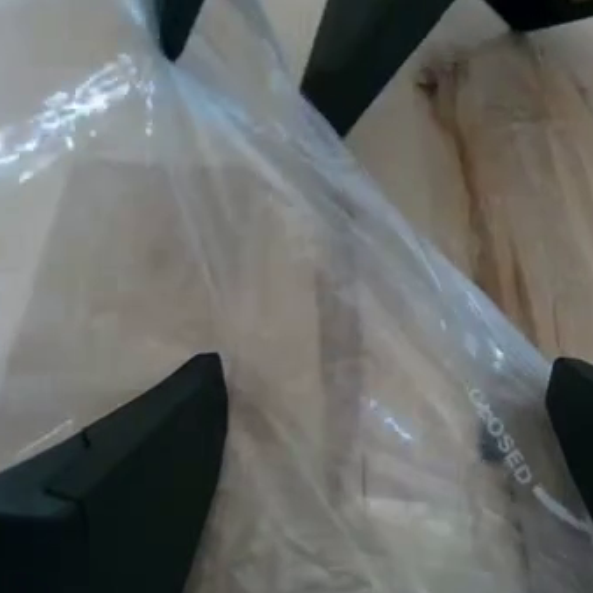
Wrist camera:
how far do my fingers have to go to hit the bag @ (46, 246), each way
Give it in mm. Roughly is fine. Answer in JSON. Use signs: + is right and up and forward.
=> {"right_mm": -72, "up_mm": 23, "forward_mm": 20}
